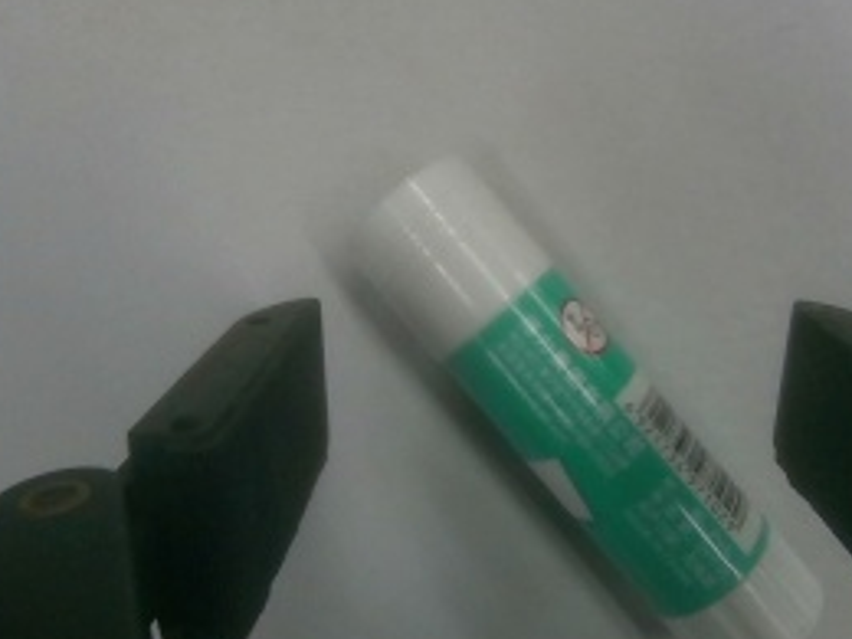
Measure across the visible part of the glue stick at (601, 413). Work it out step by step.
Real size ≈ 2.3 cm
Opposite edges: (535, 470), (645, 376)
Size in the image = √((645 − 535)² + (470 − 376)²) = 145 px
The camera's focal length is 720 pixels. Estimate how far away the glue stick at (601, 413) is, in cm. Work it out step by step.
Distance from the camera = focal length × real size ÷ size in the image = 720 × 2.3 ÷ 145 = 11.4 cm
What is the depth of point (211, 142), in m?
0.133
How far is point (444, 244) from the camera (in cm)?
11.1
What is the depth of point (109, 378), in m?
0.126
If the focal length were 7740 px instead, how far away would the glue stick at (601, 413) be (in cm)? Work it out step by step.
Distance from the camera = focal length × real size ÷ size in the image = 7740 × 2.3 ÷ 145 = 122.8 cm
